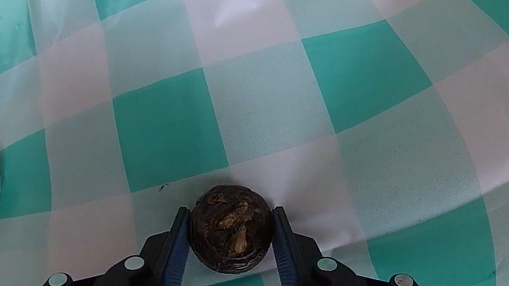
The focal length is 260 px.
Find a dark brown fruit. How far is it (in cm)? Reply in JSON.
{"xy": [230, 235], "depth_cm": 10.2}
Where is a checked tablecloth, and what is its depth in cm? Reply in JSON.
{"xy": [272, 62], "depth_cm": 13.3}
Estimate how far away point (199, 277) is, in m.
0.112
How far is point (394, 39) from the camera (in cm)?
11.2
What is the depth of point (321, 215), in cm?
11.3
